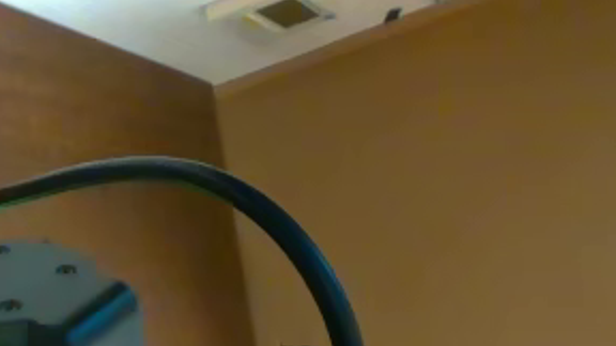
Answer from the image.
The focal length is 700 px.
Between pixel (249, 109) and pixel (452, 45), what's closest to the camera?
pixel (452, 45)
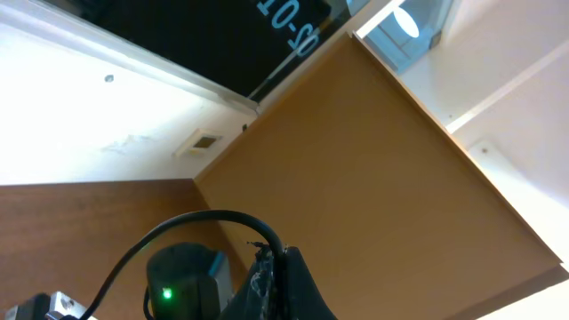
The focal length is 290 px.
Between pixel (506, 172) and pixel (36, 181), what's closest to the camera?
pixel (36, 181)
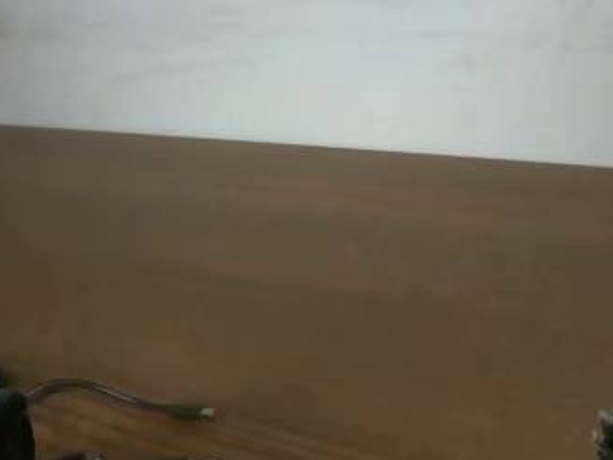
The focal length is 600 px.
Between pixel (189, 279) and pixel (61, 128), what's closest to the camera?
pixel (189, 279)
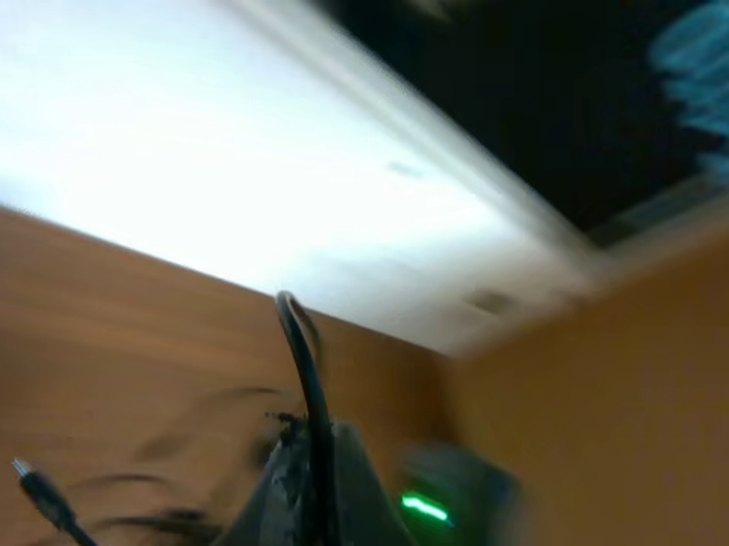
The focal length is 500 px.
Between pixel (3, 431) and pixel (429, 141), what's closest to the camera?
pixel (3, 431)
